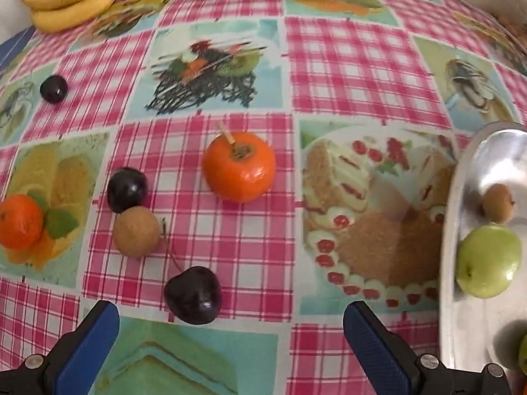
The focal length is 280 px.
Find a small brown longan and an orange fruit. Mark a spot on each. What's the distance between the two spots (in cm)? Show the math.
Small brown longan: pixel (137, 230), depth ≈ 13.1 cm
Orange fruit: pixel (19, 218), depth ≈ 14.2 cm
Offset across the image ≈ 9.1 cm
Depth offset = 14.2 - 13.1 = 1.1 cm
Straight-line distance = √(offset across the image² + depth offset²) = √(9.1² + 1.1²) = 9.2 cm
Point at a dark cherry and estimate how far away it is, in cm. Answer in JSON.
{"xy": [54, 88], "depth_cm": 19.4}
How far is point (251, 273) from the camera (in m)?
0.138
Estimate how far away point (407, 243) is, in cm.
12.8
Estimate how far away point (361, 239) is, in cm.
13.4
